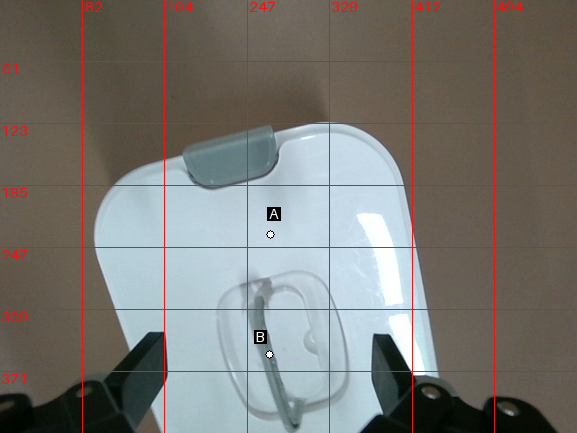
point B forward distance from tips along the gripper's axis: 4.4 in.
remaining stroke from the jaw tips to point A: 3.9 in.
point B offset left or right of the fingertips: Left 0.3 in.
